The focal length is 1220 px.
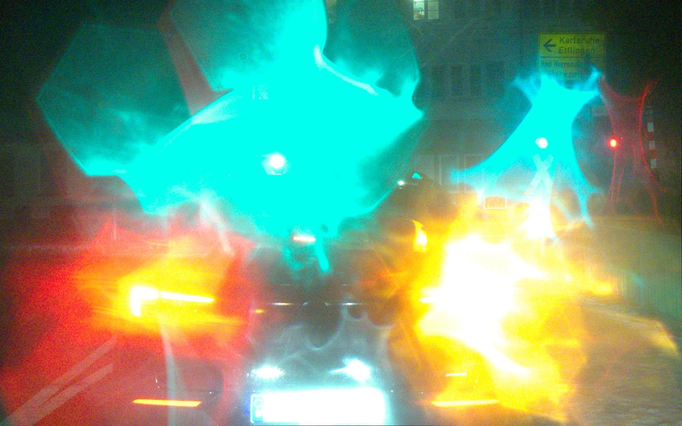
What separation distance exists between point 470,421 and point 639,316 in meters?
8.97

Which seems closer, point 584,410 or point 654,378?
point 584,410

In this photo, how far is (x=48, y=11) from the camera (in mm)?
68953

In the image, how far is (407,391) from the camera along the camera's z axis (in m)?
4.85

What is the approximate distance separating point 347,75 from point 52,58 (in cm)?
2573

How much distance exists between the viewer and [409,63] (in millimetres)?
49013

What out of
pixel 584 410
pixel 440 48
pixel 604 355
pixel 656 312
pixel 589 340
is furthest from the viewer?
pixel 440 48

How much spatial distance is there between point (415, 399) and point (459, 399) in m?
0.19

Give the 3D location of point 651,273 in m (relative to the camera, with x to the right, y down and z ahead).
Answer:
(3.42, 0.70, 13.31)

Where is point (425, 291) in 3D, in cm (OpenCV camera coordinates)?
(35, 33, 489)

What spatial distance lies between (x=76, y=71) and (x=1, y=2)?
5.56 m

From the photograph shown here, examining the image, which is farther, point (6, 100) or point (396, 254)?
point (6, 100)

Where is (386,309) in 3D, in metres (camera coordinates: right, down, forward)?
(0.19, 0.40, 4.91)

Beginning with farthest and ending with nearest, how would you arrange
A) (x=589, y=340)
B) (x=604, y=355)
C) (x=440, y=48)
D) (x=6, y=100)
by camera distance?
(x=6, y=100), (x=440, y=48), (x=589, y=340), (x=604, y=355)

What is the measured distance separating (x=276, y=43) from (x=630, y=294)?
3707 cm

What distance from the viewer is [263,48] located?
1979 inches

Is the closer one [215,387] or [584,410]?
[215,387]

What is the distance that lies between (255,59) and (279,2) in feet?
8.29

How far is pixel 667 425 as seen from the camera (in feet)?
24.5

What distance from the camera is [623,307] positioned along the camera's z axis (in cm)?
1445

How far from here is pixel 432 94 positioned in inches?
1928

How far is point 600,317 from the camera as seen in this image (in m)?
13.4

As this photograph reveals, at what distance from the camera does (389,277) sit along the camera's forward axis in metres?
4.91
